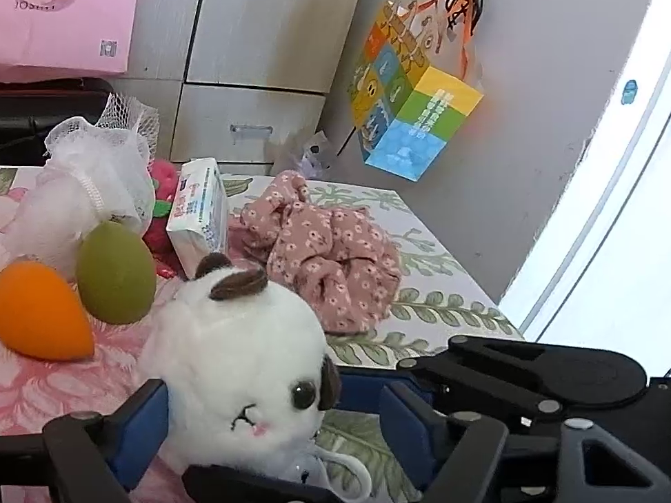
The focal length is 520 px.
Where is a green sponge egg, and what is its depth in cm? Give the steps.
Pixel: (114, 276)
Edges: (105, 221), (125, 324)
Size in pixels = sqrt((125 - 105)**2 + (324 - 221)**2) = 105 px
Actual size ~ 5.2 cm
Depth = focal length * actual size / size in pixels = 520 * 5.2 / 105 = 25.8 cm
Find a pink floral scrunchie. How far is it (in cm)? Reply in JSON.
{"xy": [321, 259], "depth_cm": 27.6}
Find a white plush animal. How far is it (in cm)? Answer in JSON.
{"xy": [248, 373], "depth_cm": 15.4}
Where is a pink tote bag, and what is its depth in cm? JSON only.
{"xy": [41, 1], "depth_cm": 66.4}
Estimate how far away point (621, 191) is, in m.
0.619
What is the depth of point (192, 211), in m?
0.267
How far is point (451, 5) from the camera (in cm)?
70.2
